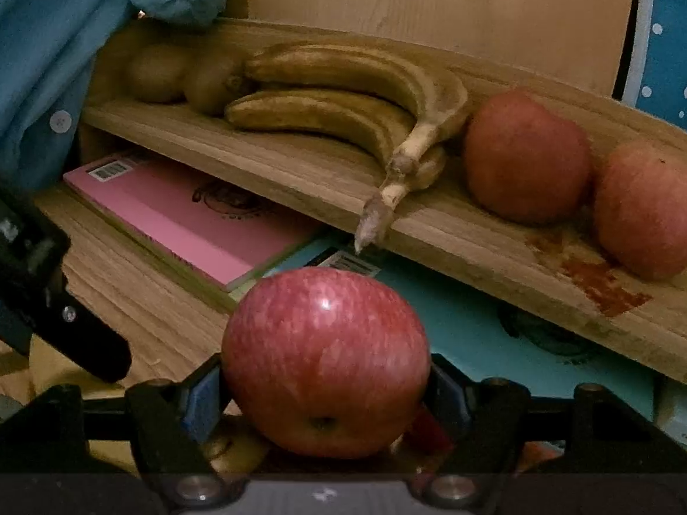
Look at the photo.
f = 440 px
The photo shows the pink book at (x=199, y=214), relative to the red apple, on the left.
The blue book at (x=497, y=330) is placed, relative to the red apple, to the right in this shot.
Sliding the blue book at (x=497, y=330) over to the pink book at (x=199, y=214) would move it in the image in this vertical direction: up.
the red apple is the destination; in depth from the camera, the blue book at (x=497, y=330) goes closer
The vertical direction in the picture that takes the red apple to the pink book at (x=199, y=214) is up.
Pushing the pink book at (x=199, y=214) to the red apple moves it, in depth from the camera, closer
